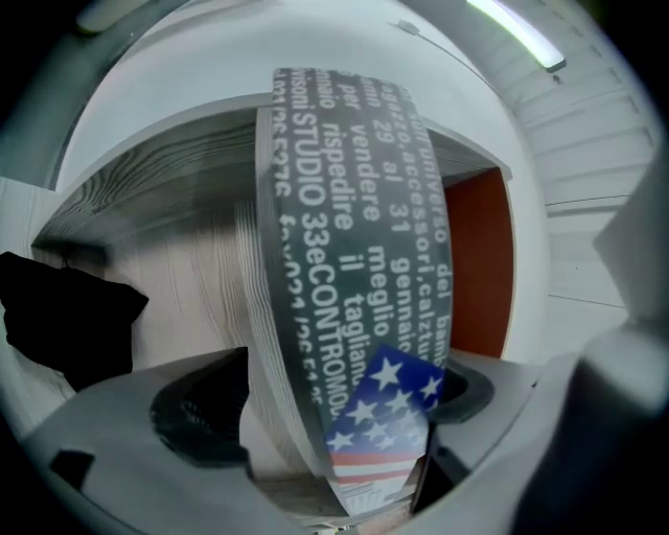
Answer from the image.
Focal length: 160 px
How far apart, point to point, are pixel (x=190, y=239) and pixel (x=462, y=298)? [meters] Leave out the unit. 0.360
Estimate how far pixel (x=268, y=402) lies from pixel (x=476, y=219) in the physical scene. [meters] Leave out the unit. 0.382
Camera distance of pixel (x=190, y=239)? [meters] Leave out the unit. 0.160
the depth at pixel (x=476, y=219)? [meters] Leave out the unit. 0.141
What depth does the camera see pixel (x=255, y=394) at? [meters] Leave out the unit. 0.188
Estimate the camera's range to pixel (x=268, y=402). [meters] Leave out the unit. 0.193
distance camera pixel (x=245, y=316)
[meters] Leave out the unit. 0.181
